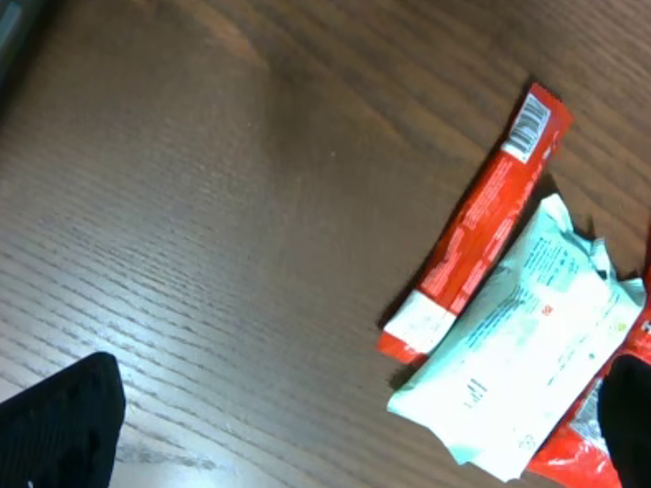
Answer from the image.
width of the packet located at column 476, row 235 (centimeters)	2.9
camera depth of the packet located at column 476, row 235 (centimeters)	26.8
